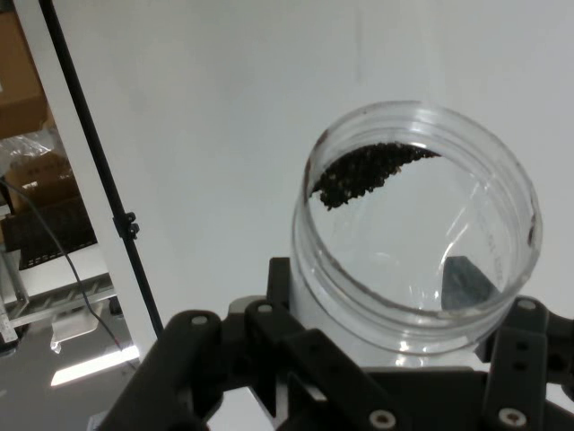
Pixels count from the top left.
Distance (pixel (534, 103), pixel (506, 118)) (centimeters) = 5.4
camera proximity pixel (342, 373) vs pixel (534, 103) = pixel (342, 373)
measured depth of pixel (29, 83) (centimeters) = 108.0
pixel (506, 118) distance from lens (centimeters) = 100.8
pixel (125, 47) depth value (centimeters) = 98.6
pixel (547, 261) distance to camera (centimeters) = 106.0
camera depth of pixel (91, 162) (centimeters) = 100.8
